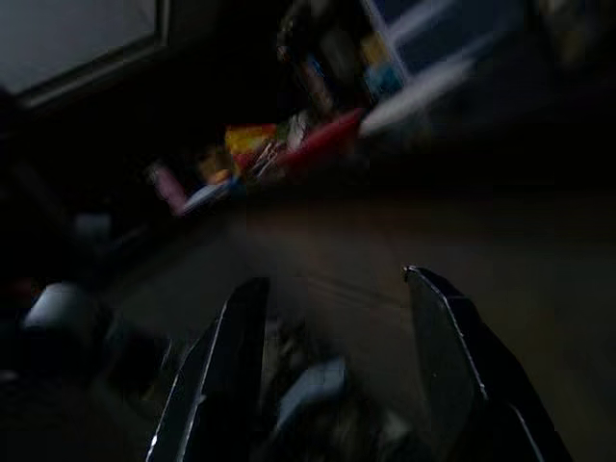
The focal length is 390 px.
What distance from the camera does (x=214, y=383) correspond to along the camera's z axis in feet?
0.223

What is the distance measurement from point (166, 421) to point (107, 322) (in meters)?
0.370

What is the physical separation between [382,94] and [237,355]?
3.006 ft

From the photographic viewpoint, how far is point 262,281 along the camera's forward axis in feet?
0.323

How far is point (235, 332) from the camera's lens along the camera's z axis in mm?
79

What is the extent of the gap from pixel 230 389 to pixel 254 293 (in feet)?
0.090

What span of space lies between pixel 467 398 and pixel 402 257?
16.88 inches

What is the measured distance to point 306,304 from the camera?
96.3cm

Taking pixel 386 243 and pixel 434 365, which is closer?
pixel 434 365

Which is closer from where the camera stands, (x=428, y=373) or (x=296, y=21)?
(x=428, y=373)

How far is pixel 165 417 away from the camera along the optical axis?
6.2 centimetres

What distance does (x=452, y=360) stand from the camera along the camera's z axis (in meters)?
0.077

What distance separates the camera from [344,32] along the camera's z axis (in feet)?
3.087

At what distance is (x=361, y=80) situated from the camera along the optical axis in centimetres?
95.9

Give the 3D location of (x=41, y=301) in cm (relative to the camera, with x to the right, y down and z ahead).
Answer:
(-23.3, 6.8, 33.7)

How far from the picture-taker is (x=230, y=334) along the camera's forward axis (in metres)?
0.078

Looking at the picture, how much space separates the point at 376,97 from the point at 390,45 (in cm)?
15.7

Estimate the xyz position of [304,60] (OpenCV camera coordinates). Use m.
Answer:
(-0.014, -0.407, 0.974)

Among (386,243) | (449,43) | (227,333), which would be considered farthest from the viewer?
(449,43)

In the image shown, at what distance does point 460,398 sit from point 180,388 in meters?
0.050

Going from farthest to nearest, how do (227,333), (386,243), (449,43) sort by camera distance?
(449,43) → (386,243) → (227,333)

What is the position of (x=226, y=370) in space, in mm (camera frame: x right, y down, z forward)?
(-15, 27, 70)

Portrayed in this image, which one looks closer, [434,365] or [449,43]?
[434,365]
